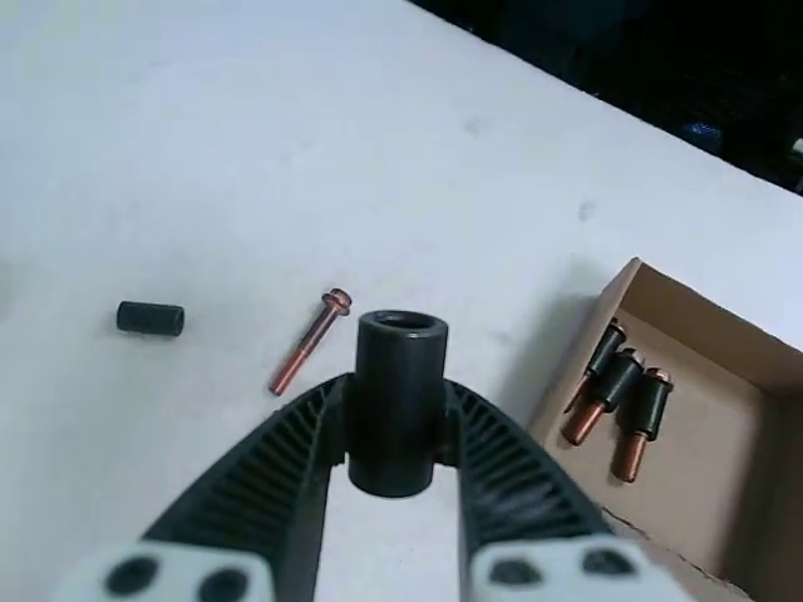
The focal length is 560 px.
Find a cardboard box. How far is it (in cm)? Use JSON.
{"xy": [709, 465], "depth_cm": 34.3}
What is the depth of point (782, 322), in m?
0.404
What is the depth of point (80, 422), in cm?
30.9
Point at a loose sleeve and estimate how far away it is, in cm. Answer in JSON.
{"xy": [152, 320], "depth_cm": 32.6}
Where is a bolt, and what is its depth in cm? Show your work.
Location: (303, 353)
Opposite edges: (270, 383), (346, 292)
Size in the image = √((346 - 270)² + (383 - 292)²) = 119 px
True size ≈ 7.1 cm
Depth = focal length × true size / size in the image = 560 × 7.1 / 119 = 33.4 cm
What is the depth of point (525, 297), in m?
0.382
